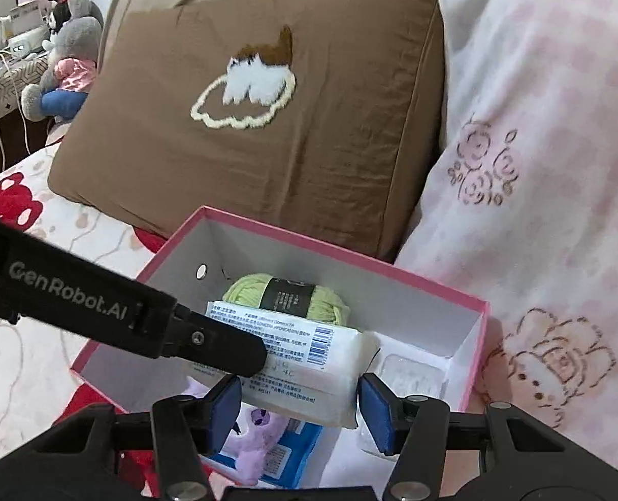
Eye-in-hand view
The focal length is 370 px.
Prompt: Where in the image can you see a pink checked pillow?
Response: (577, 199)

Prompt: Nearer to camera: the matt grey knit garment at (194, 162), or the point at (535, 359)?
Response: matt grey knit garment not visible

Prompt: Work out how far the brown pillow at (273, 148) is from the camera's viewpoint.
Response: 35.4 cm

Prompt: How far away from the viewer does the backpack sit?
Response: not found

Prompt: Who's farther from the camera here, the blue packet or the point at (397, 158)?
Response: the point at (397, 158)

